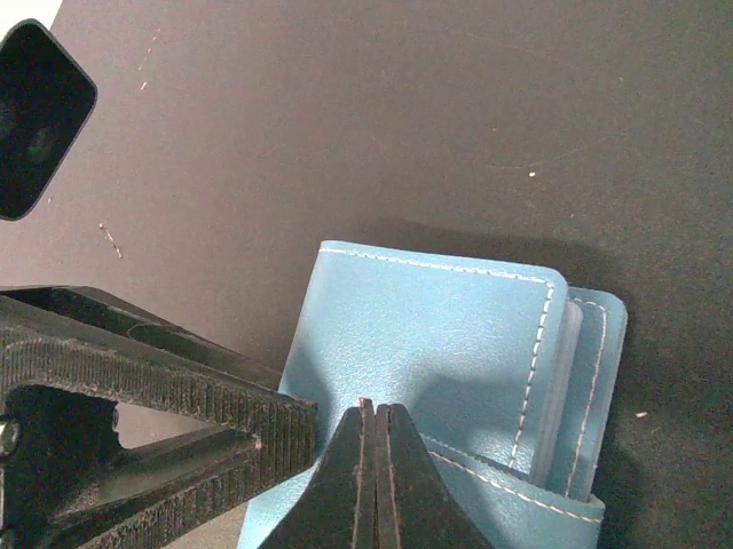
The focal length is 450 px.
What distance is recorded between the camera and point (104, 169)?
0.896ft

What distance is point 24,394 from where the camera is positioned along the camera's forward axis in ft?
0.29

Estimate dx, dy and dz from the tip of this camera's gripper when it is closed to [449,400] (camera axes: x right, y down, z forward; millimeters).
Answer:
(17, -6, 4)

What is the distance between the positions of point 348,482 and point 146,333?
3.41 inches

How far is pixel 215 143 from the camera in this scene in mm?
207

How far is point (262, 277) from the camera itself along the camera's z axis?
164 mm

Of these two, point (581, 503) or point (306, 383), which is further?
point (306, 383)

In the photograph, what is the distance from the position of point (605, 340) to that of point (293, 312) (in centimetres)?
9.3

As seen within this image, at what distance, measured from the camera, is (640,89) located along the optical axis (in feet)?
0.34

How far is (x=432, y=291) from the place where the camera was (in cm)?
10.8

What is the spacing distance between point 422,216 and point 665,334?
6.7 cm

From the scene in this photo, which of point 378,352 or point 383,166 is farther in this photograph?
point 383,166

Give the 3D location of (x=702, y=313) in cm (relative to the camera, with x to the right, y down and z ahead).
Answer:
(6.7, 0.7, 8.7)

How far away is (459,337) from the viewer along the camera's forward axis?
10.1 centimetres

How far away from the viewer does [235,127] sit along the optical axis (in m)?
0.20

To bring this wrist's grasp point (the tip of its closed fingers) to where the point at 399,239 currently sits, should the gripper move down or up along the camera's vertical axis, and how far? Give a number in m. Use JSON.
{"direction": "up", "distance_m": 0.044}

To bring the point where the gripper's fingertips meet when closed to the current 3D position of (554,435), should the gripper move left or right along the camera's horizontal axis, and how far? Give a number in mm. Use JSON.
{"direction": "right", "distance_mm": 37}

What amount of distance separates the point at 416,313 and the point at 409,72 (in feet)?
0.28

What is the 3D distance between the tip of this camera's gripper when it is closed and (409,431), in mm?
16

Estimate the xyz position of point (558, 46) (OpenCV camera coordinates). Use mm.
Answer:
(53, -62, 120)

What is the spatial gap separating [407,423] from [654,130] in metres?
0.09

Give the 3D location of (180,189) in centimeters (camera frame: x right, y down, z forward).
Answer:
(-8.7, -4.2, 21.5)

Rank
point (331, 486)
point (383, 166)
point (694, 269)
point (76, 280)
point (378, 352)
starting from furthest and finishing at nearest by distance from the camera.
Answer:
1. point (76, 280)
2. point (383, 166)
3. point (378, 352)
4. point (694, 269)
5. point (331, 486)

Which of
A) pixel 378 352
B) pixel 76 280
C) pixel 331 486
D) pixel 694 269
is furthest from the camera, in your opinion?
pixel 76 280

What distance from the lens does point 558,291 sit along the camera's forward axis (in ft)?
0.30

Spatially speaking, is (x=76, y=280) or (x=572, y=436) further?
(x=76, y=280)

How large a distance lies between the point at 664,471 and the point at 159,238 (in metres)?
0.21
